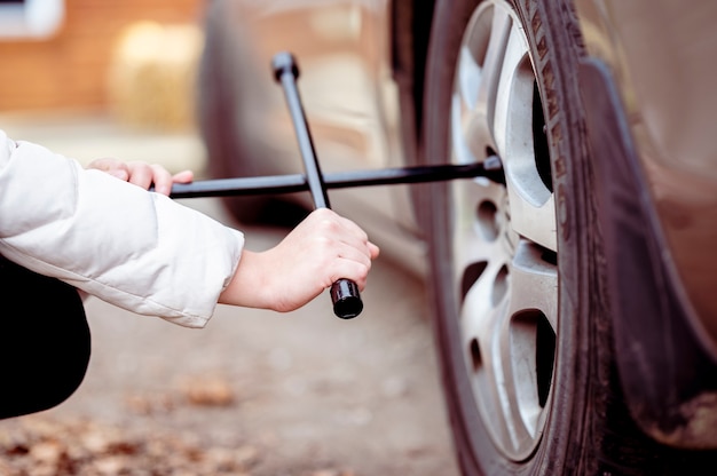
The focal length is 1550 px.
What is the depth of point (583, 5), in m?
1.126
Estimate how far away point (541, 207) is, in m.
1.250
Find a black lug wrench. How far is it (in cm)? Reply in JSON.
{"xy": [330, 181], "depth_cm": 142.5}
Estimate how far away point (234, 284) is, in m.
1.247
